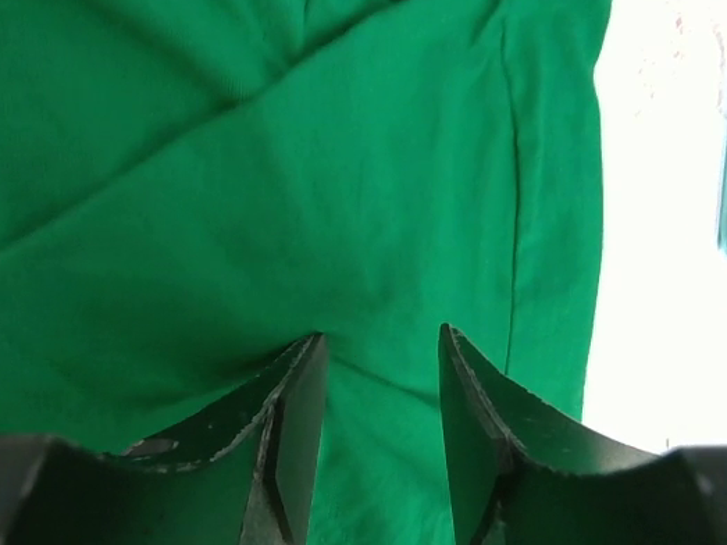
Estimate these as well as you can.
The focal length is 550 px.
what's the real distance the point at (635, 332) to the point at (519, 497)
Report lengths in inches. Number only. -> 11
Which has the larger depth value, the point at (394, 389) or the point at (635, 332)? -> point at (635, 332)
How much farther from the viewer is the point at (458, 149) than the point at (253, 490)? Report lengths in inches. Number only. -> 4
